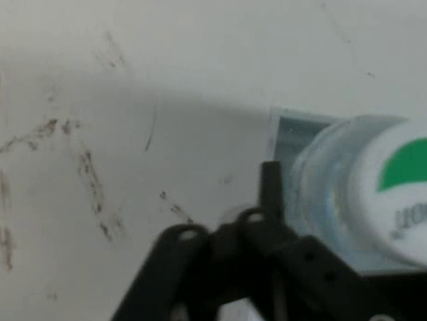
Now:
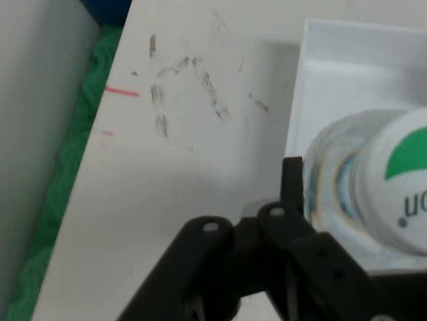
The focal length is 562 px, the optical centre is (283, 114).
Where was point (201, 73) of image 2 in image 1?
[79, 150]
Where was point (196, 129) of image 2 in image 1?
[63, 256]
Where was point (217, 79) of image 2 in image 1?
[106, 163]
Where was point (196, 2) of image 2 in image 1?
[75, 16]
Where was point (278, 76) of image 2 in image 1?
[214, 162]
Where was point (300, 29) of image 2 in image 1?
[256, 75]
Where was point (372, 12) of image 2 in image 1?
[380, 51]
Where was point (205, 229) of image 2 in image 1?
on the gripper
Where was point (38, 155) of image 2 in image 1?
out of view
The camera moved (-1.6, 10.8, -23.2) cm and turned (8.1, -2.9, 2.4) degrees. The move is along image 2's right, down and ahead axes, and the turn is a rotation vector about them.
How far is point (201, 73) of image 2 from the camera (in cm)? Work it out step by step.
Match in image 1: (79, 150)
Lens distortion: small
With the camera's turn undone = (79, 150) rotated by (-8.1, 2.9, -2.4) degrees = (110, 238)
Parallax in y = 238 - 73 = 165 px
Pixels from centre = 238 - 114 = 124 px
Depth = (focal length * move down - pixels from centre * move ahead) / parallax = (562 * 10.8 - 124 * (-23.2)) / 165 = (6069.6 - (-2876.8)) / 165 = 8946.4 / 165 = 54.2 cm
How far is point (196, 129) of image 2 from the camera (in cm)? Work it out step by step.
Match in image 1: (63, 256)
Lens distortion: small
With the camera's turn undone = (63, 256) rotated by (-8.1, 2.9, -2.4) degrees = (93, 350)
Parallax in y = 350 - 129 = 221 px
Pixels from centre = 350 - 114 = 236 px
Depth = (focal length * move down - pixels from centre * move ahead) / parallax = (562 * 10.8 - 236 * (-23.2)) / 221 = (6069.6 - (-5475.2)) / 221 = 11544.8 / 221 = 52.2 cm
